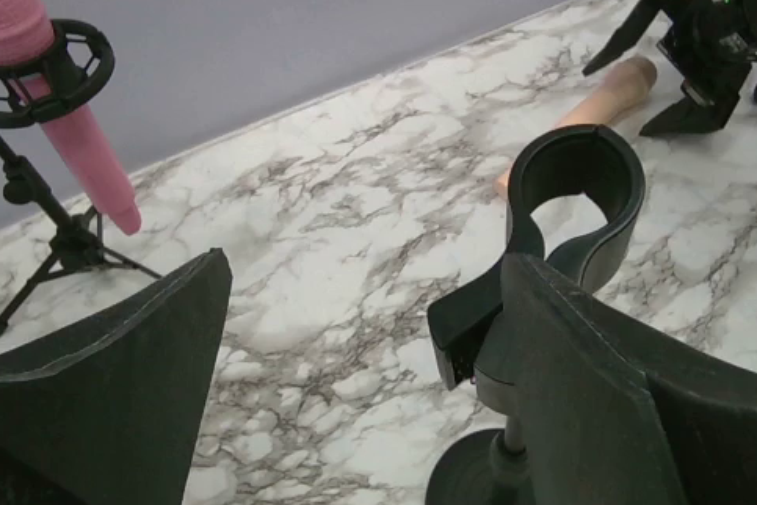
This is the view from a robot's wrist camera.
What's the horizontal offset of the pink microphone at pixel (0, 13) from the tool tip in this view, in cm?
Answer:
Best guess: 21.5cm left.
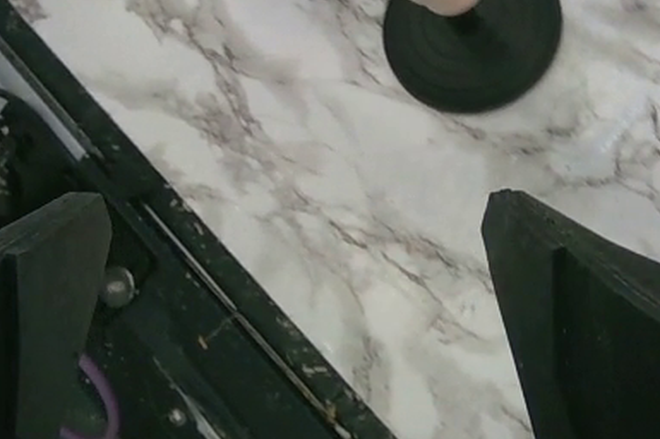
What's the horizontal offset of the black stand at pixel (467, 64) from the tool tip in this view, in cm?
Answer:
Best guess: 9.5cm right.
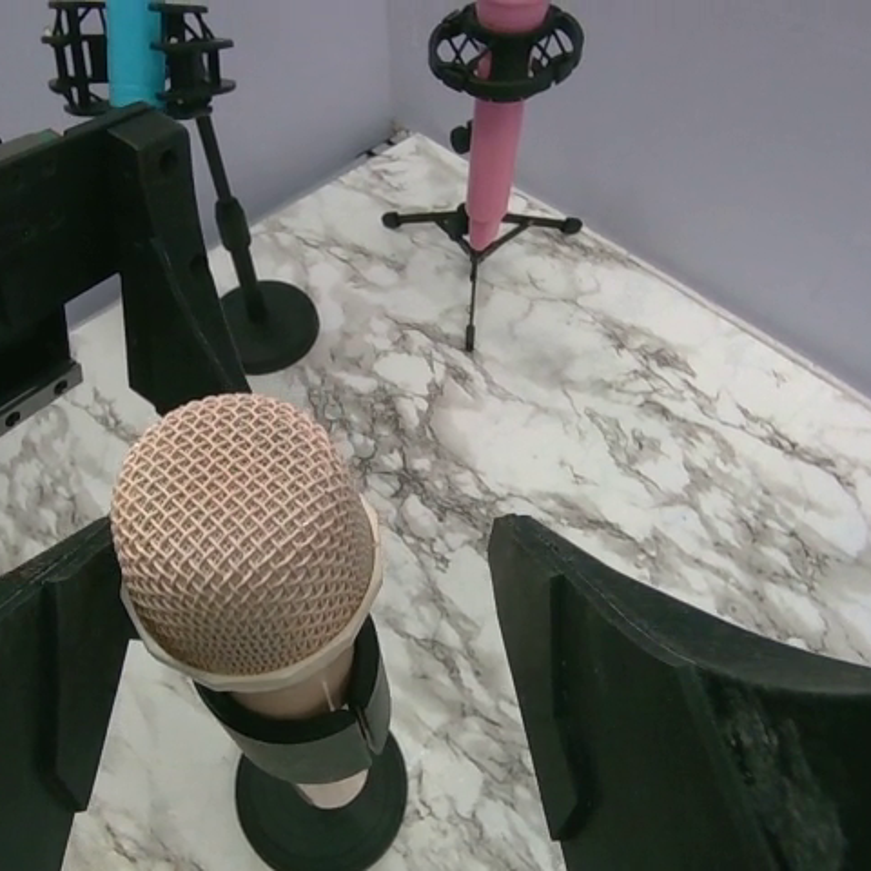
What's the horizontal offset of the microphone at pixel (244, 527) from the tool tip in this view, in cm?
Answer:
Best guess: 1.0cm left.
